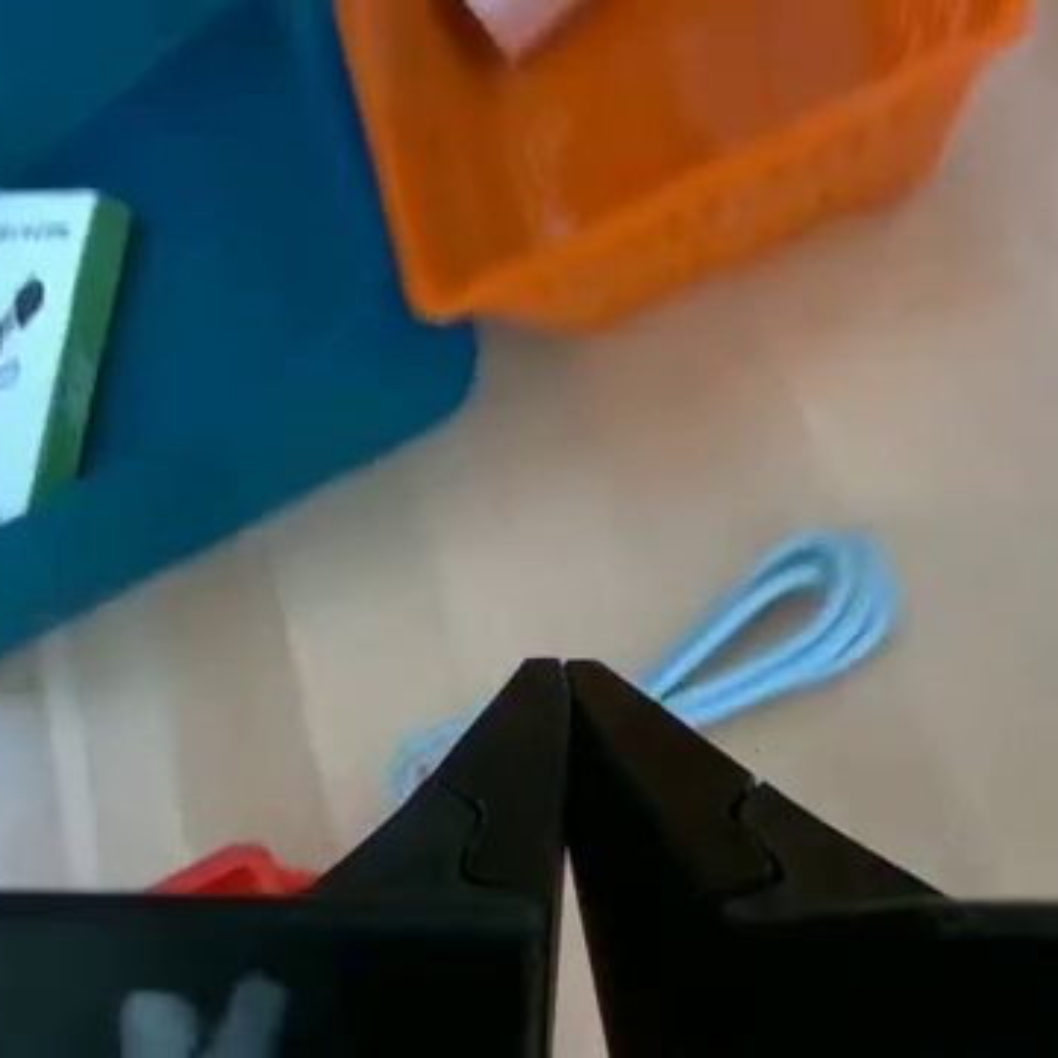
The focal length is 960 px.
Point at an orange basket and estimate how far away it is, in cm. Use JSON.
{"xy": [606, 166], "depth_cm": 23.1}
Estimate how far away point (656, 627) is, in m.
0.211
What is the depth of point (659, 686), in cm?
19.8
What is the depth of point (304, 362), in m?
0.191
